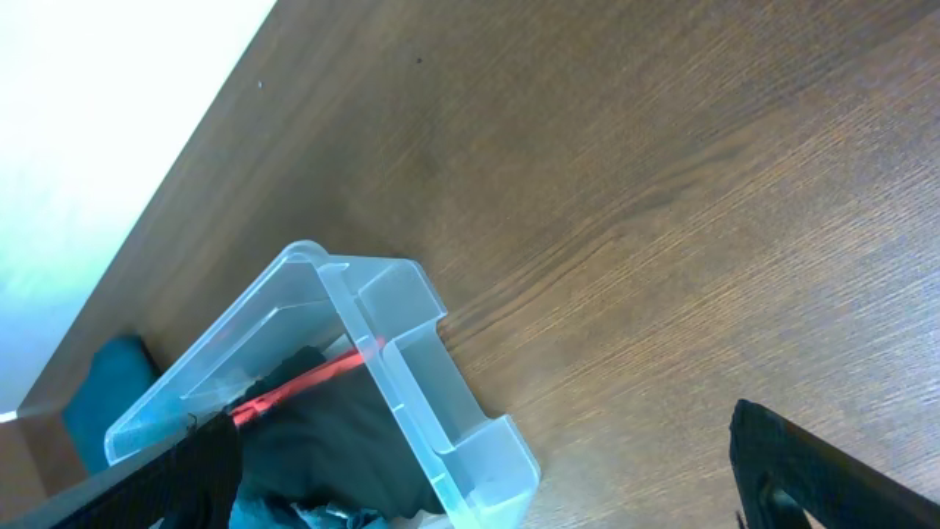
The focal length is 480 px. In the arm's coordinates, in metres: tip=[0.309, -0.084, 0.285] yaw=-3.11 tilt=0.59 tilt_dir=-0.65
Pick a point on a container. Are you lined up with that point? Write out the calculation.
Container: at (347, 307)
Where the gripper would land: (650, 286)
Offset right in the image ≈ -0.175 m
Offset up in the image ≈ -0.010 m
Image right, in the arm's axes = (cos(yaw), sin(yaw)) = (cos(-3.11), sin(-3.11)) = (-1.000, -0.032)
Image up, in the arm's axes = (-sin(yaw), cos(yaw)) = (0.032, -1.000)
Move = offset right × image right + offset up × image up = -0.175 × (-1.000, -0.032) + (-0.010) × (0.032, -1.000) = (0.175, 0.016) m
New position = tip + move = (0.309, -0.084) + (0.175, 0.016) = (0.484, -0.068) m
Length of the move = √(0.175² + 0.016²) = 0.176 m
Lined up (within 0.02 m)? 0.176 ≥ 0.02, so no
